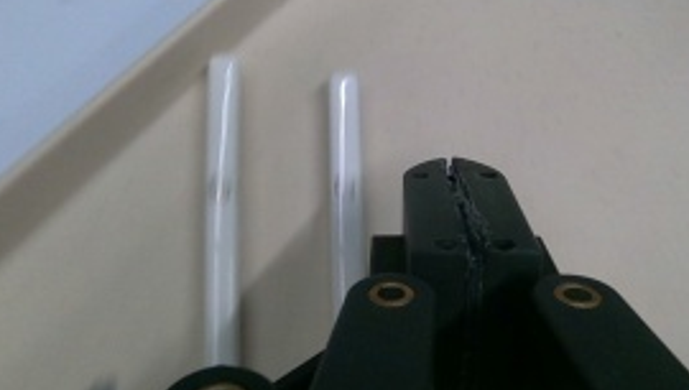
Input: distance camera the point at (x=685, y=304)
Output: 128 mm.
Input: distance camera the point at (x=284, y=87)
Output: 143 mm.
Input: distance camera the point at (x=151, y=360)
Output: 119 mm.
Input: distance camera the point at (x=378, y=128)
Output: 141 mm.
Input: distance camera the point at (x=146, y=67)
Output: 132 mm.
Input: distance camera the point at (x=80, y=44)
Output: 148 mm.
